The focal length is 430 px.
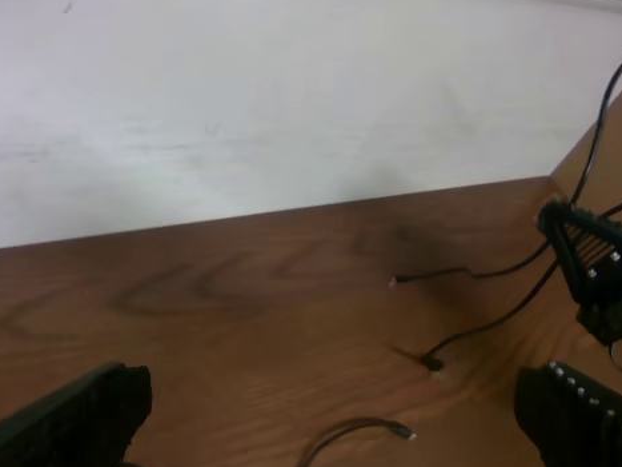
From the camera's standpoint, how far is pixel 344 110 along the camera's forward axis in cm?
55.3

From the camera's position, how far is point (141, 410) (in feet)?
0.348

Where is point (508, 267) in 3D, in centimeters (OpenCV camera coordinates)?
(33.9, 5.8, 72.4)

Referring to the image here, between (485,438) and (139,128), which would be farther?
(485,438)

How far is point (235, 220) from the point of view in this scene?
2.098 feet

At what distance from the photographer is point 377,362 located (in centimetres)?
55.3

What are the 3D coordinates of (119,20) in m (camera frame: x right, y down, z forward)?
(-0.163, -0.181, 0.376)

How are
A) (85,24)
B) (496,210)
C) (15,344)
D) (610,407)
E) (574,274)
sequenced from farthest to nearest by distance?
(496,210)
(15,344)
(85,24)
(574,274)
(610,407)

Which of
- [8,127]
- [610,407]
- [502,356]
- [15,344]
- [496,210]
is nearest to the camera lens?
[610,407]

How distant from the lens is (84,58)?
391mm

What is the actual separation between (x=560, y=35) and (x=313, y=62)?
1.255 ft

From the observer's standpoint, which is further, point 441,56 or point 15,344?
point 441,56

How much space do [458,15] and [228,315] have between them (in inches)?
17.98

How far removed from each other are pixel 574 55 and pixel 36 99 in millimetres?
714

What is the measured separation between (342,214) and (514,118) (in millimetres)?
336

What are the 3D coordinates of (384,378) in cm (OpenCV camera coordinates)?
(9.3, 18.2, 54.0)

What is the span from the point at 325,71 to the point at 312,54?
0.098ft

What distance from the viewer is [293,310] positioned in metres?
0.570

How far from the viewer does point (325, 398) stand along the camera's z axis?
0.507 meters

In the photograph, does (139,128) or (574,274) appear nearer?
(574,274)

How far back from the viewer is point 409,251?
688mm

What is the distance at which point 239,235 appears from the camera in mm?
625

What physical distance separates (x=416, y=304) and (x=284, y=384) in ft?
0.759
